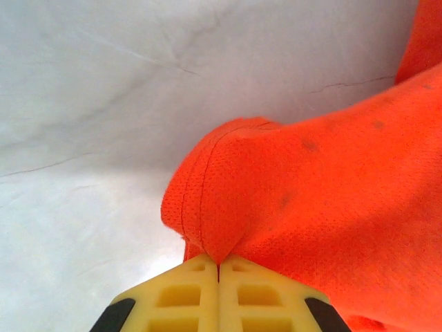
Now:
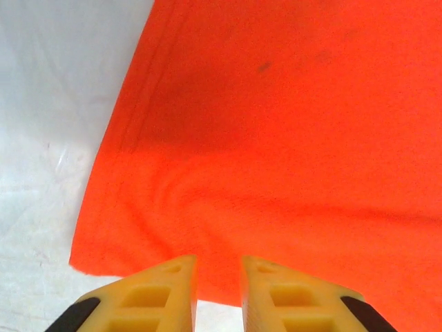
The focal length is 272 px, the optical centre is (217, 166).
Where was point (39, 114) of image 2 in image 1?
out of view
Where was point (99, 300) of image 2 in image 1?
on the gripper
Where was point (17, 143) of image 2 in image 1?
out of view
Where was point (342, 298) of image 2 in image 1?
on the gripper
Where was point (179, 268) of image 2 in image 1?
on the gripper
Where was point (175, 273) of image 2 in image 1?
on the gripper
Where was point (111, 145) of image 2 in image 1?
out of view
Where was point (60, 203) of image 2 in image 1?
out of view
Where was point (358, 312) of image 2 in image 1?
on the gripper
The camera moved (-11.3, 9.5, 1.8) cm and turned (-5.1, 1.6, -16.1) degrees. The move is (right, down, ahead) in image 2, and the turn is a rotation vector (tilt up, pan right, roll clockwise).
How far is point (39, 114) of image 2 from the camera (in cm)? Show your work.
In image 1: out of view, so can't triangulate
Depth ~ 12.7 cm
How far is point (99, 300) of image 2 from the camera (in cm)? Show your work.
In image 1: it moves with the camera, so can't triangulate
Depth ~ 6.3 cm
